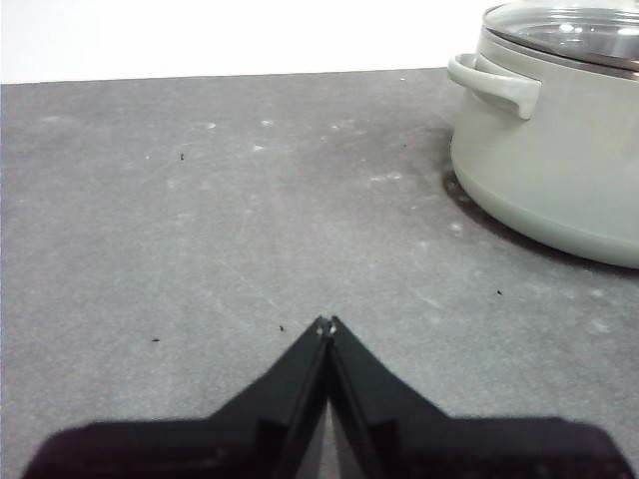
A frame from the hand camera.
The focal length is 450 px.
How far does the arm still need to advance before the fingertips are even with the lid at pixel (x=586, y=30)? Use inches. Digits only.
12.6
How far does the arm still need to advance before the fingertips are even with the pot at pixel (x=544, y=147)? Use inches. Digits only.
7.1
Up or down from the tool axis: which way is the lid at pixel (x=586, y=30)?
up
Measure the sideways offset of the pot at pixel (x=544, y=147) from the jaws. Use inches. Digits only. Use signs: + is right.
5.5
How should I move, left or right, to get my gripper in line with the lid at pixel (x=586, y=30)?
right
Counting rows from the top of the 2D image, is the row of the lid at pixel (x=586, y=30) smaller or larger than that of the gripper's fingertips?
smaller
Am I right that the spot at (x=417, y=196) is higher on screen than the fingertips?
yes
